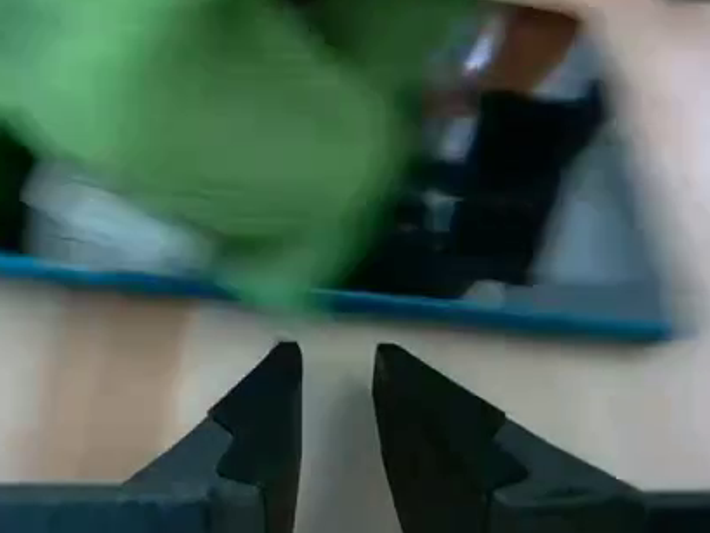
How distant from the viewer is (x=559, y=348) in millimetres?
128

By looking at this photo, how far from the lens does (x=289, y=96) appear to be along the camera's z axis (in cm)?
8.6

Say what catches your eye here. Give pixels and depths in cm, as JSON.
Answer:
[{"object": "cloth", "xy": [127, 92], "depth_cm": 7.8}]

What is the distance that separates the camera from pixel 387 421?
9.3cm

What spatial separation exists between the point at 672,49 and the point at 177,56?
16.2 cm

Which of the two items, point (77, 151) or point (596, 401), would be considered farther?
point (596, 401)

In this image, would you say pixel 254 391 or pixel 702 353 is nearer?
pixel 254 391

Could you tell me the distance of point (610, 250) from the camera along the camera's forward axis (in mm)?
141

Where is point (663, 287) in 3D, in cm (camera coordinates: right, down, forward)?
(7.1, 0.5, 13.9)

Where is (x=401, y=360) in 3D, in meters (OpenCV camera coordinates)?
(0.008, 0.016, 0.098)

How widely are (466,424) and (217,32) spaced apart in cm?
6.3

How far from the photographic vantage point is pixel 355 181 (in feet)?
0.319

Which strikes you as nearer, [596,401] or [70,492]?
[70,492]

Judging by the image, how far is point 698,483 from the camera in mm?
118

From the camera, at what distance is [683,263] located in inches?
5.67

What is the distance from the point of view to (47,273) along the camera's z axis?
0.117 m

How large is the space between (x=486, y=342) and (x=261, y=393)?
6.3 centimetres

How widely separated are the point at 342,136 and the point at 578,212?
7.7 centimetres
